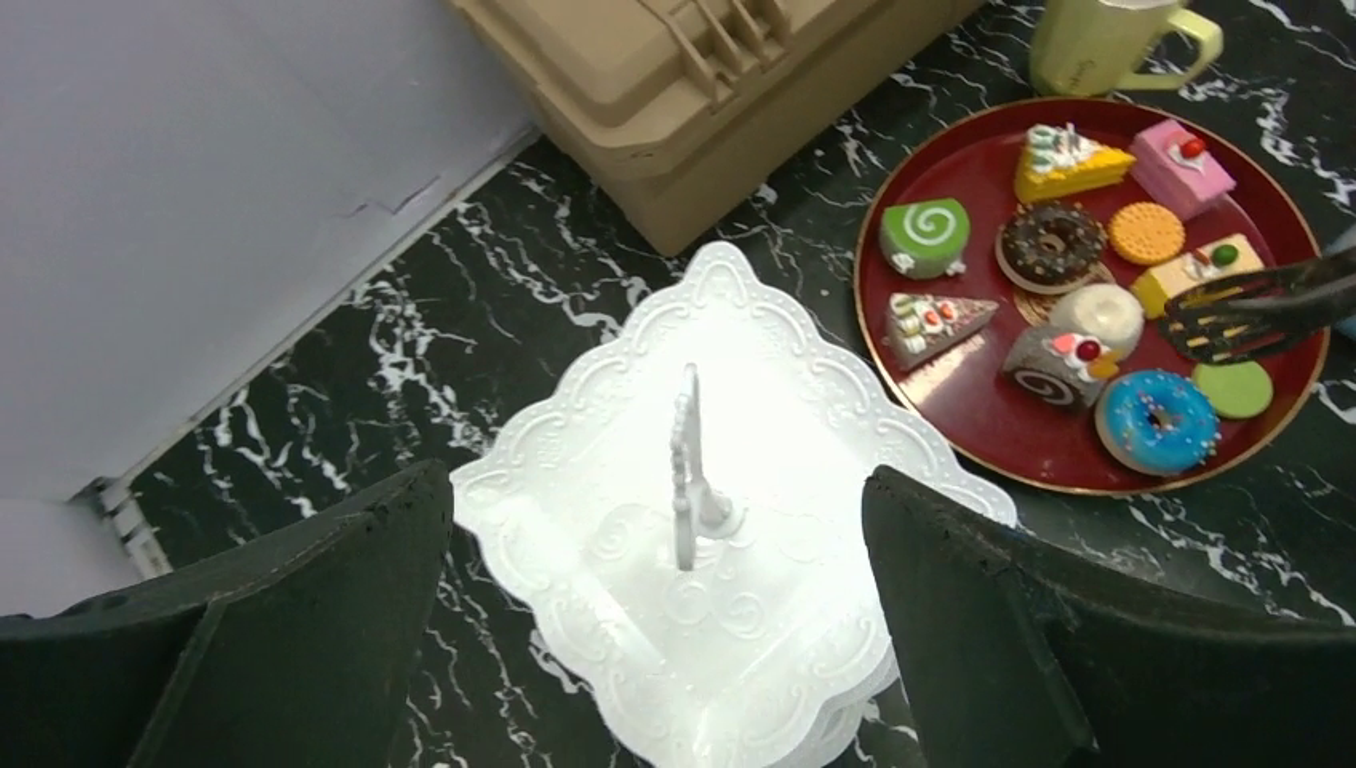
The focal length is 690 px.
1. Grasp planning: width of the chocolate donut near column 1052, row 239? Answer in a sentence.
The span of the chocolate donut near column 1052, row 239 from edge to edge is 6.3 cm.
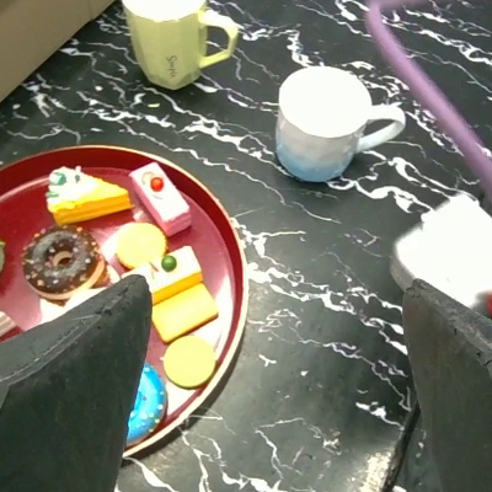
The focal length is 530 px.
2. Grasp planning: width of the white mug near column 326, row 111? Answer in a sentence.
The span of the white mug near column 326, row 111 from edge to edge is 11.1 cm.
